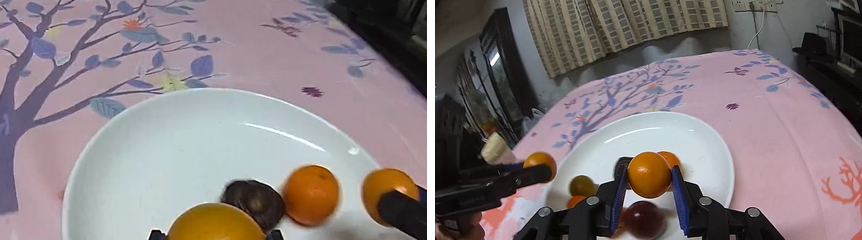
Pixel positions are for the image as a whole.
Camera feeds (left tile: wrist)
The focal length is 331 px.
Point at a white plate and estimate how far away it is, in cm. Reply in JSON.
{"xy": [166, 150], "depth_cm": 26.2}
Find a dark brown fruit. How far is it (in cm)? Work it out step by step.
Pixel: (255, 202)
Edges: (229, 182), (281, 219)
Size in the image = sqrt((281 - 229)**2 + (219 - 182)**2) = 64 px
Real size ~ 4.4 cm
Distance from the camera = focal length * real size / size in the image = 331 * 4.4 / 64 = 22.8 cm
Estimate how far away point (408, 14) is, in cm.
127.6
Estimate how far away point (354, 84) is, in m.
0.427
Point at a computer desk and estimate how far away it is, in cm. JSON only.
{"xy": [389, 33], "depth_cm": 100.0}
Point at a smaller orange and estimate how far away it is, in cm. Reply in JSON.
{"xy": [383, 184], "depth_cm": 17.5}
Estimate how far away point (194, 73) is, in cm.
37.6
